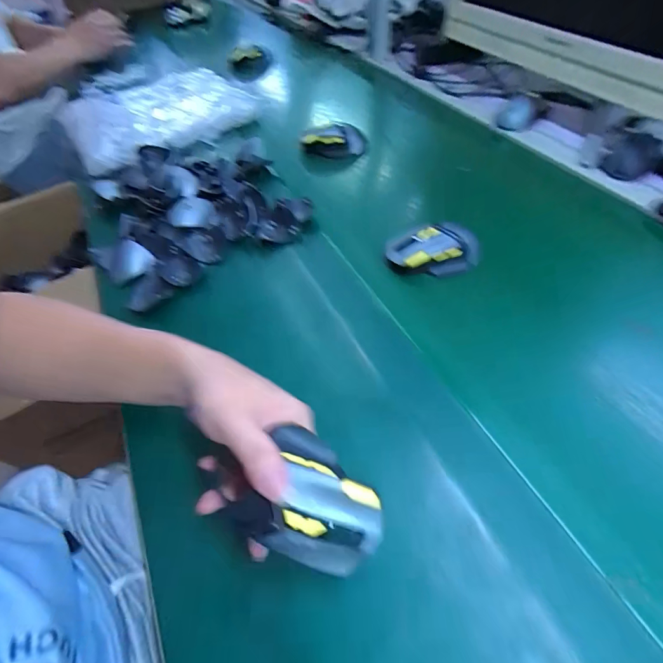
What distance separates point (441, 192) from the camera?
67.6cm

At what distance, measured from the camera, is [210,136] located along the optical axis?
2.339 feet

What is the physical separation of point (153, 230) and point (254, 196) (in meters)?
0.15

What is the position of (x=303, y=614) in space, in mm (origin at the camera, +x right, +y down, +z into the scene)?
(-21, 208, 269)

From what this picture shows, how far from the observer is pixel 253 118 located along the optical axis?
2.484ft

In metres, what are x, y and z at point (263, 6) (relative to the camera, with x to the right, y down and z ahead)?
(-0.281, -1.351, 1.517)

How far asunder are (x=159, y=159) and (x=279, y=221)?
256 millimetres

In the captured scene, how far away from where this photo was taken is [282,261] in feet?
1.65

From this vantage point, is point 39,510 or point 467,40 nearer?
point 39,510

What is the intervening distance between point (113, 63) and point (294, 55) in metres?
0.52

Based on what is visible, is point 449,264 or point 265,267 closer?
point 449,264

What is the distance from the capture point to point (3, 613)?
264mm

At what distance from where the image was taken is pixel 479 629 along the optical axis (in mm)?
251

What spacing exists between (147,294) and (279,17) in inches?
57.18

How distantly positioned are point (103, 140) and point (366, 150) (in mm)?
479

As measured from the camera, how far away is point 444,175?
0.68 metres

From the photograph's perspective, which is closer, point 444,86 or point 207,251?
point 207,251

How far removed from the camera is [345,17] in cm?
108.1

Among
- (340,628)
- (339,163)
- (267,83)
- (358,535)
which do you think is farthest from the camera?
(267,83)

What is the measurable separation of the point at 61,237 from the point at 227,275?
684 millimetres

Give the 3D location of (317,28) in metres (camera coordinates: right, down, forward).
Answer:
(-0.047, -1.000, 1.205)

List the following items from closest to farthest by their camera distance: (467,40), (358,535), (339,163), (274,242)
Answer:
(358,535) < (274,242) < (339,163) < (467,40)

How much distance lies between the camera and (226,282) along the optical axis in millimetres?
493
